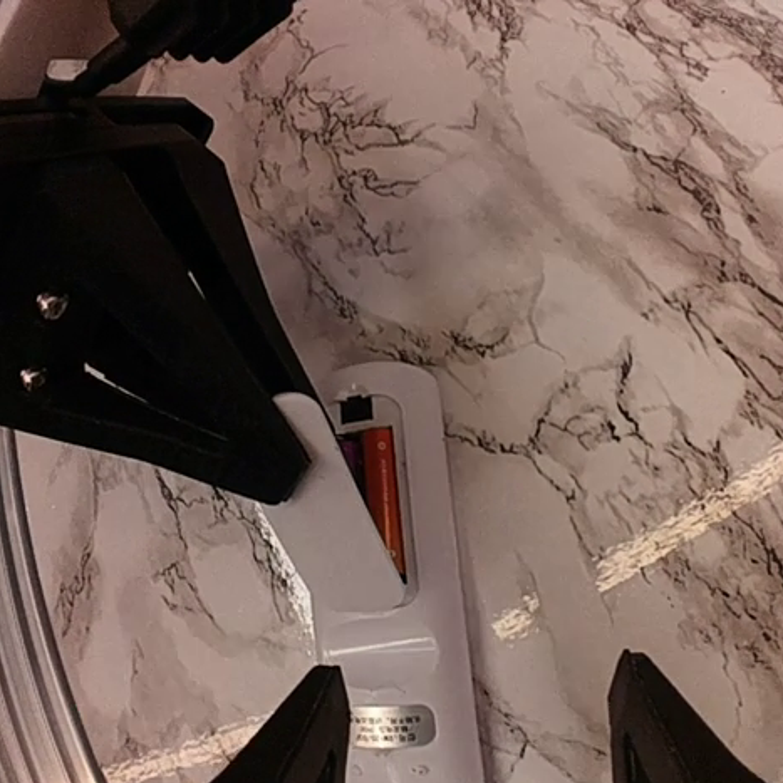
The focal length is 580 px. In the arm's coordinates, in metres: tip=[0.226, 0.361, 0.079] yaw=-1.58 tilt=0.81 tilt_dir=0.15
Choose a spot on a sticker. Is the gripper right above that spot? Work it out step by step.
Sticker: pixel (381, 728)
Going straight down, the gripper lands at: (512, 650)
Offset right in the picture ~ -0.033 m
Offset up in the picture ~ -0.021 m
Picture right, in the arm's axes = (cos(yaw), sin(yaw)) = (cos(-1.58), sin(-1.58)) = (-0.009, -1.000)
Picture up, in the arm's axes = (-sin(yaw), cos(yaw)) = (1.000, -0.009)
Move = offset right * picture right + offset up * picture up = -0.033 * (-0.009, -1.000) + (-0.021) * (1.000, -0.009) = (-0.021, 0.033) m
New position = tip + move = (0.226, 0.361) + (-0.021, 0.033) = (0.205, 0.394) m
Distance to move = sqrt((-0.021)**2 + 0.033**2) = 0.039 m
Lined up (within 0.02 m)? 0.039 >= 0.02, so no
